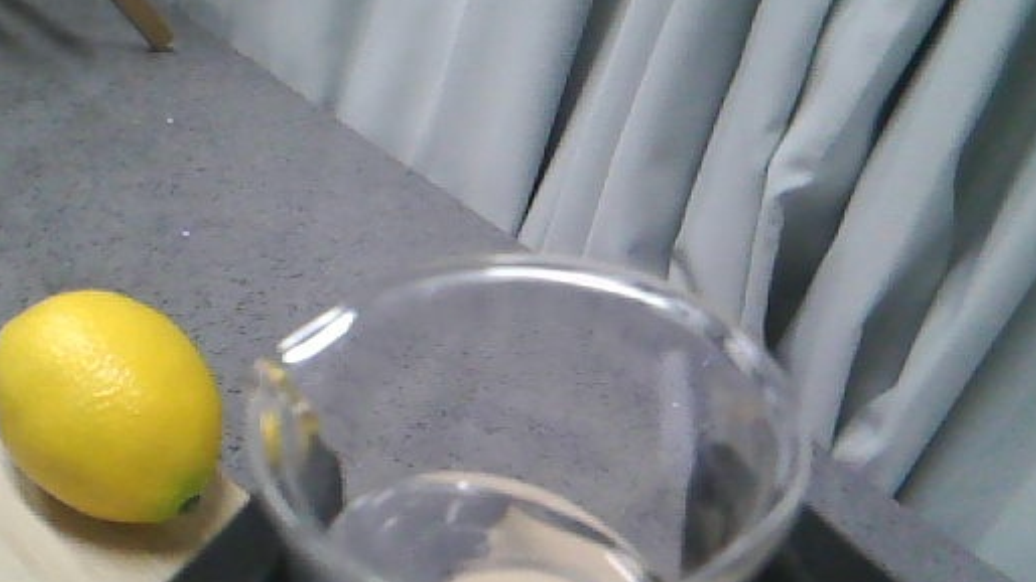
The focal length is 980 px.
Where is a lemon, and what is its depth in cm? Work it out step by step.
Location: (101, 393)
Opposite edges: (103, 291), (103, 518)
Size in the image = 518 - 291 = 227 px
Real size: about 7.3 cm
Distance from the camera = focal length * real size / size in the image = 980 * 7.3 / 227 = 31.5 cm
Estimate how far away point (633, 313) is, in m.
0.108
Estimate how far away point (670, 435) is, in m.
0.109
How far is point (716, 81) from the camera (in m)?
0.588
